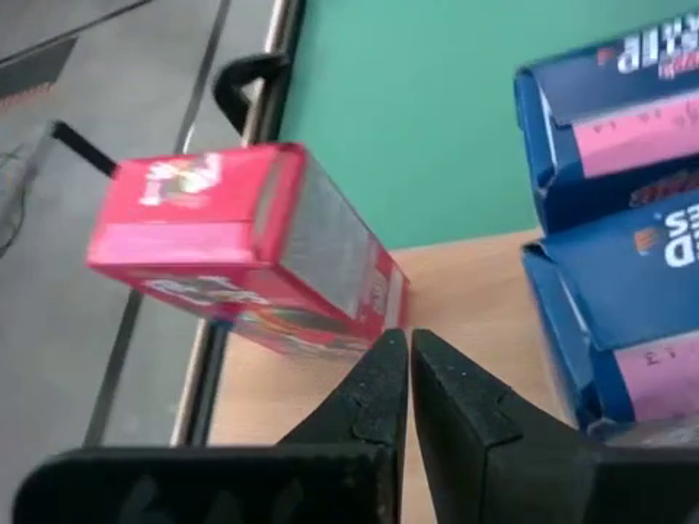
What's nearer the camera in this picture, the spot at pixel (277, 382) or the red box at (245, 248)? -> I'd say the red box at (245, 248).
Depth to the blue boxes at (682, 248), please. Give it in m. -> Close to 0.082 m.
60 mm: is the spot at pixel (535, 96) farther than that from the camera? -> yes
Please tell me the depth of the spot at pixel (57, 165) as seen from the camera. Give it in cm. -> 233.9 cm.
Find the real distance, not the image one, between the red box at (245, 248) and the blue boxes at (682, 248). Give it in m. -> It's about 0.100 m.
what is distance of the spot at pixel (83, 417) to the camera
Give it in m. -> I'd estimate 1.528 m.
